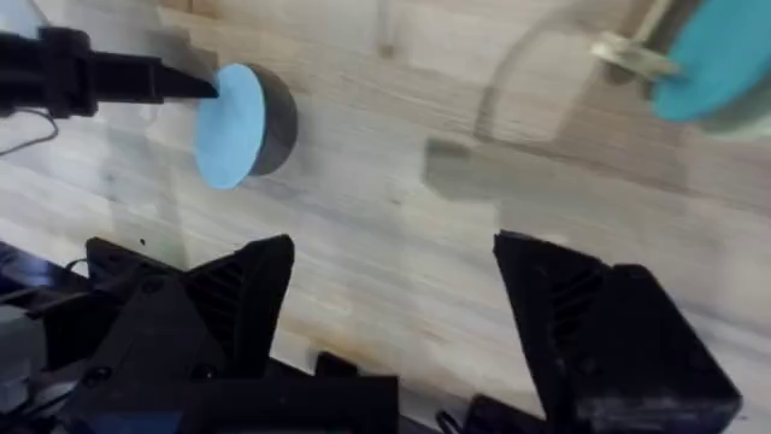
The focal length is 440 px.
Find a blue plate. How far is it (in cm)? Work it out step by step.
Position in the image: (231, 113)
Opposite edges: (226, 189), (235, 64)
Apparent size = √((235 − 226)² + (189 − 64)²) = 125 px
Physical size ≈ 11.4 cm
Distance from the camera = focal length × physical size / apparent size = 440 × 11.4 / 125 = 40.1 cm
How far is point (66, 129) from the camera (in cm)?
51.2
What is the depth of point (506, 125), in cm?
35.2
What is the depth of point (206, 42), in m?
0.416
